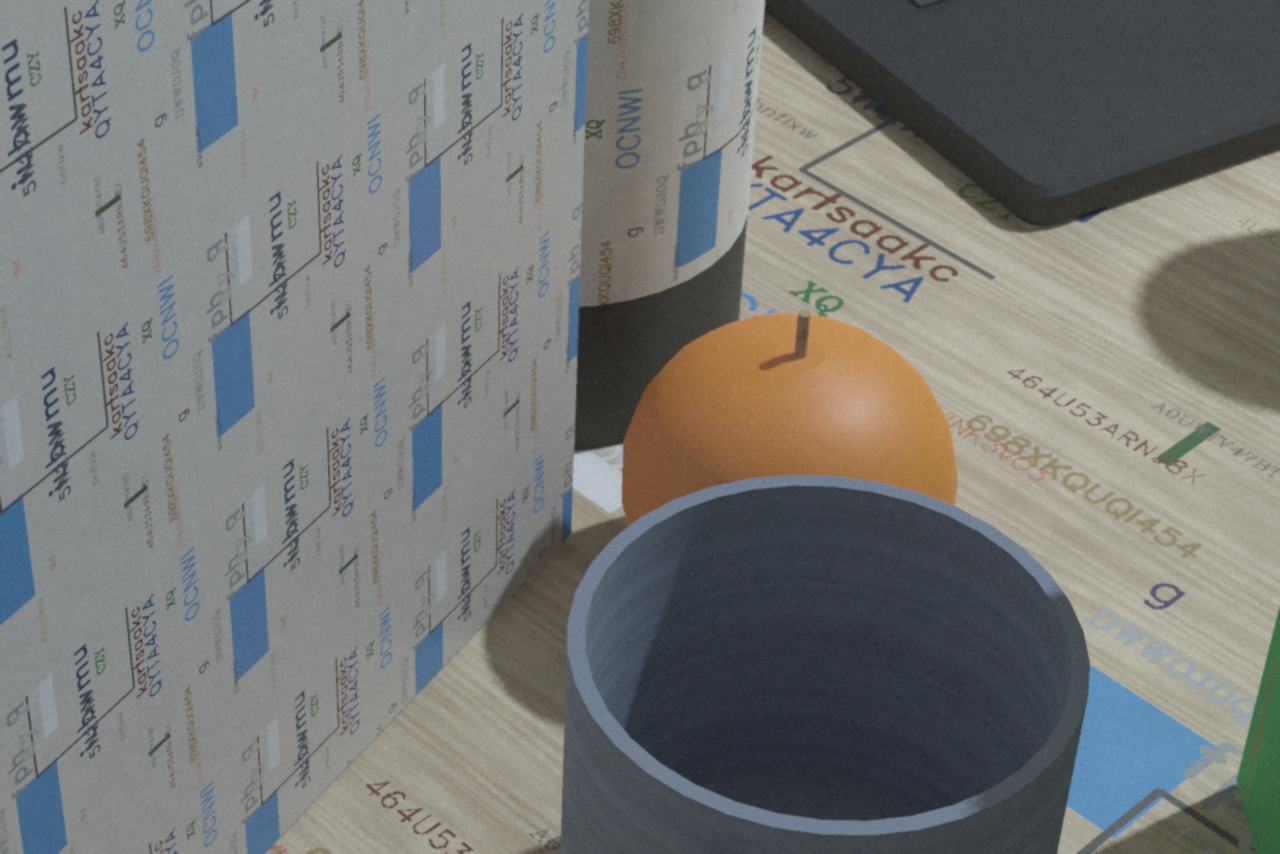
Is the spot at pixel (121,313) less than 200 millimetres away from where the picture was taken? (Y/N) N.
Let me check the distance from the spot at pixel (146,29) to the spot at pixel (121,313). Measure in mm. 45 millimetres.
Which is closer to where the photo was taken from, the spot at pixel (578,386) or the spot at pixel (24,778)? The spot at pixel (24,778).
